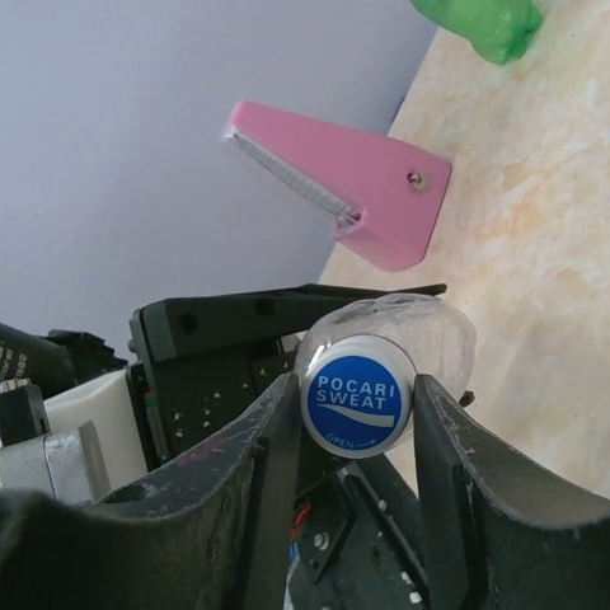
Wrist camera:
Input: Report the distance the green bottle near (498, 24) lies ahead of the fingertips along the gripper's heading. [inches]
Output: 16.2in
Input: Report the depth value at the blue cap near (360, 378). [inches]
Output: 5.4in
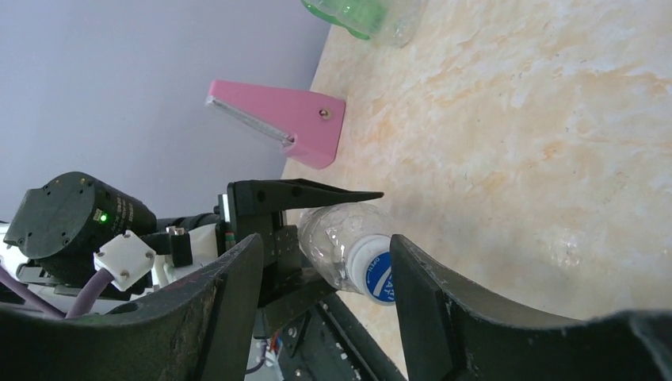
Input: Report the distance the bottle near (346, 230) lies ahead of the fingertips along the gripper's heading. [inches]
Output: 1.3in
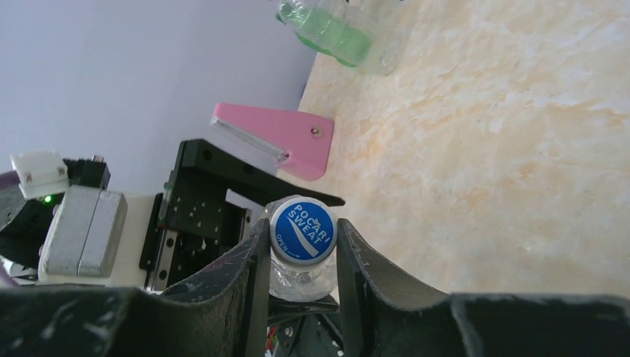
Input: Report the distance the pink wedge-shaped box near (287, 130) lies ahead of the fingertips along the gripper's heading. [inches]
Output: 13.1in
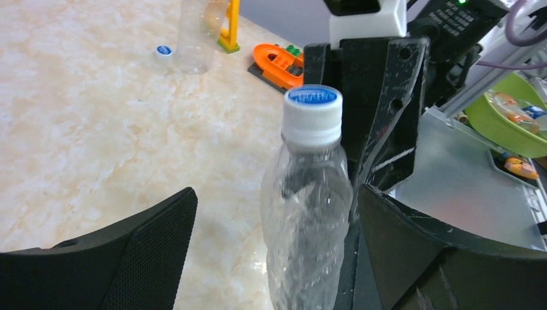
Input: Report the distance the bottle near (202, 12) lies ahead of the fingertips along the gripper's heading. [inches]
Output: 14.7in
